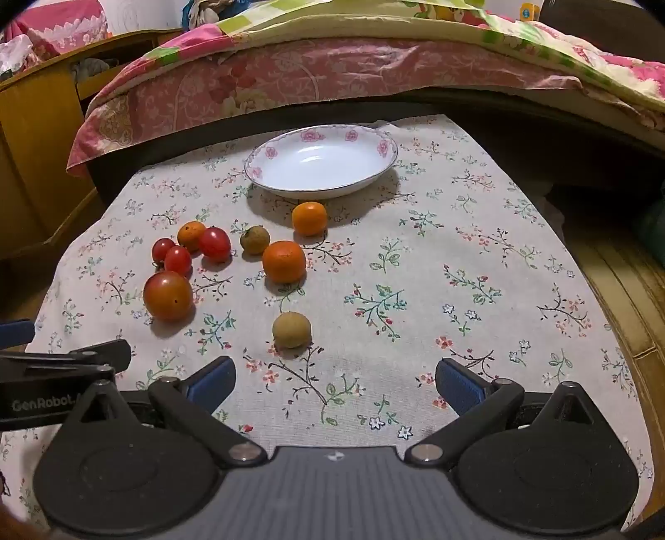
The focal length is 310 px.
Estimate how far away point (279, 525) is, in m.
0.04
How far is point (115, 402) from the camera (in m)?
0.06
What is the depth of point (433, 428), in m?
0.17
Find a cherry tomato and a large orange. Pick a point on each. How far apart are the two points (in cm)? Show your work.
Cherry tomato: pixel (213, 242), depth ≈ 26.1 cm
Large orange: pixel (285, 261), depth ≈ 23.7 cm
Offset in the image plane ≈ 7.4 cm
Depth offset = 26.1 - 23.7 = 2.4 cm
Straight-line distance = √(offset in the image plane² + depth offset²) = √(7.4² + 2.4²) = 7.8 cm
